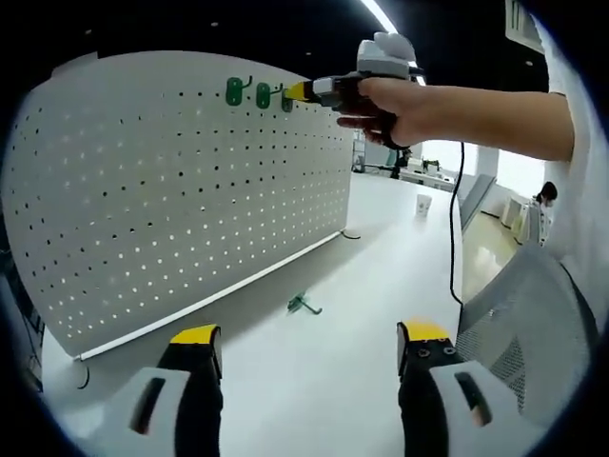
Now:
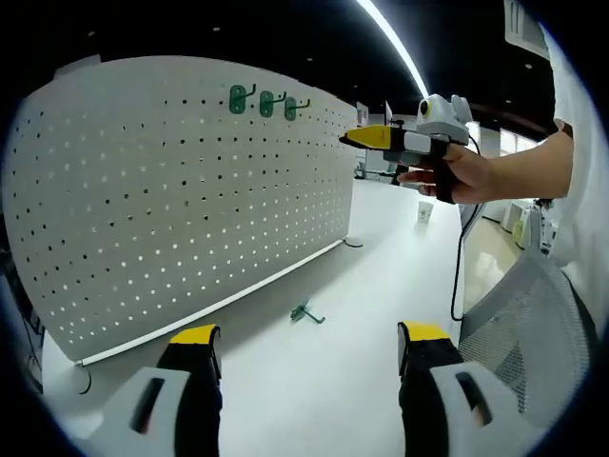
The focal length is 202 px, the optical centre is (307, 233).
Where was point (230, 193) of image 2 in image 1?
[227, 184]
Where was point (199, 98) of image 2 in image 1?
[196, 91]
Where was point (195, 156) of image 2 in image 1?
[192, 148]
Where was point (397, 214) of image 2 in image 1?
[395, 207]
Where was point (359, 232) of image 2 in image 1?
[357, 224]
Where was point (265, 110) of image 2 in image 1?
[262, 102]
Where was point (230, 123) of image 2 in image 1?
[227, 115]
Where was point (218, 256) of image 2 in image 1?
[215, 247]
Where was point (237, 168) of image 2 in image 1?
[234, 159]
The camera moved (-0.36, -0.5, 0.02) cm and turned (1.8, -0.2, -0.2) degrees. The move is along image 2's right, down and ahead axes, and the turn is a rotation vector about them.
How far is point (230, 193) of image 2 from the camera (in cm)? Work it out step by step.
Same point in image 1: (227, 184)
Lens distortion: too large to triangulate
Depth ≈ 26.6 cm
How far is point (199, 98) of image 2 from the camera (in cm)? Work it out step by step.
Same point in image 1: (196, 91)
Lens distortion: too large to triangulate
Depth ≈ 18.1 cm
